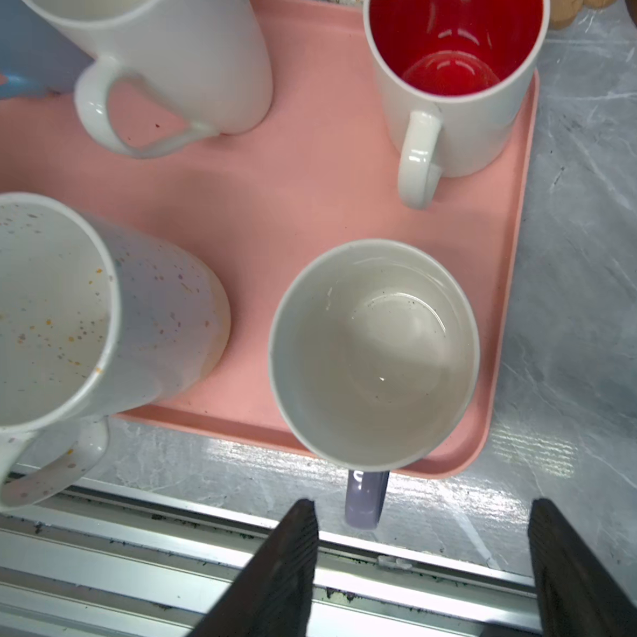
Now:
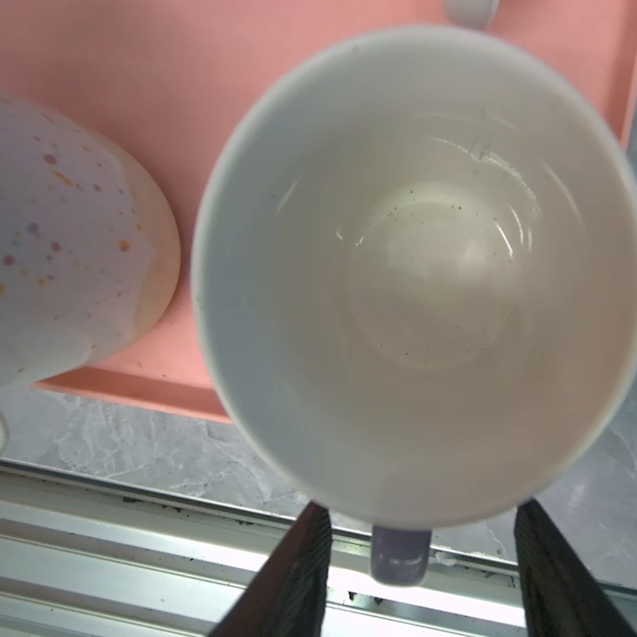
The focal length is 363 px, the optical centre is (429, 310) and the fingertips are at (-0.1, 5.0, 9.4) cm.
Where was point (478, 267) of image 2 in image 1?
[424, 340]
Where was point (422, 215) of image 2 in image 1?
[389, 306]
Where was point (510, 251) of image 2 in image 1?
[444, 330]
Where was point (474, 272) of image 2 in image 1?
[422, 343]
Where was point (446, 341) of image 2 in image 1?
[404, 389]
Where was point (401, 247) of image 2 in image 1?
[376, 326]
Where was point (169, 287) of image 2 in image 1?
[220, 350]
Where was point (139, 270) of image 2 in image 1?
[210, 338]
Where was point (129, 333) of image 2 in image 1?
[189, 381]
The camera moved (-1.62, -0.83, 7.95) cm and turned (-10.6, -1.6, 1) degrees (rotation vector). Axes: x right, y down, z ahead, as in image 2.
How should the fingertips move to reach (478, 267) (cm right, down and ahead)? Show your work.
Match in image 1: (424, 340)
Lens distortion: small
Corrected for the turn = (424, 340) rotated by (10.6, 1.6, -1) degrees = (434, 273)
Parallax in x = 434 − 478 = -44 px
Pixels from centre = 434 − 429 = 5 px
Depth = (focal length × move right − pixels from centre × move ahead) / parallax = (363 × (-1.62) − 5 × 7.95) / (-44) = (-588.06 − 39.75) / (-44) = -627.81 / (-44) = 14.3 cm
Right of the camera = (x − centre x) × depth / focal length = (478 − 429) × 14.3 / 363 = 1.9 cm
Down from the camera = (y − centre y) × depth / focal length = (267 − 310) × 14.3 / 363 = -1.7 cm
Offset = (right, down, depth) − fingertips = (1.9, -1.7, 14.3) − (-0.1, 5.0, 9.4) = (2.0, -6.7, 4.9) cm
Is that point where the fingertips would close? no
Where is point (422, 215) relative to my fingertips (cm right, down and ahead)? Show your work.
Match in image 1: (389, 306)
Lens distortion: small
Corrected for the turn = (389, 306) rotated by (10.6, 1.6, -1) degrees = (398, 239)
Parallax in x = 398 − 422 = -24 px
Pixels from centre = 398 − 429 = -31 px
Depth = (focal length × move right − pixels from centre × move ahead) / parallax = (363 × (-1.62) − (-31) × 7.95) / (-24) = (-588.06 − (-246.45)) / (-24) = -341.61 / (-24) = 14.2 cm
Right of the camera ≈ -0.3 cm
Down from the camera ≈ -3.5 cm
Offset = (right, down, depth) − fingertips = (-0.3, -3.5, 14.2) − (-0.1, 5.0, 9.4) = (-0.2, -8.5, 4.8) cm
Is that point where the fingertips would close? no
